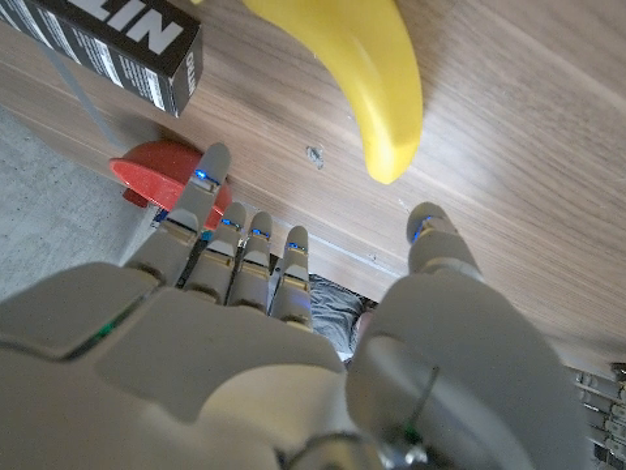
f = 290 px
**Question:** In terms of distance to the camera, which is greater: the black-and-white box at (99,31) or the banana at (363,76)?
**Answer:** The black-and-white box, by depth.

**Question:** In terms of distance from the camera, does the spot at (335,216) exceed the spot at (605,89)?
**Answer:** yes

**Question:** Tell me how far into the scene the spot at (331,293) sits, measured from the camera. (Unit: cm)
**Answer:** Close to 173.6 cm.

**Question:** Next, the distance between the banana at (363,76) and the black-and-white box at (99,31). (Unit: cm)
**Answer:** ~14.8 cm

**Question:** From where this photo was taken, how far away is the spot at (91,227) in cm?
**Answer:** Roughly 87.1 cm from the viewpoint.

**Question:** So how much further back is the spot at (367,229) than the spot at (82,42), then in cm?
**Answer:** By about 20.1 cm.

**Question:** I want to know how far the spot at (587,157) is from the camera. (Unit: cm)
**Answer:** The spot at (587,157) sits about 16.8 cm away.

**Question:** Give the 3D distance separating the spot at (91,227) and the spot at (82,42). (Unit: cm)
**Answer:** About 90.2 cm, straight-line.

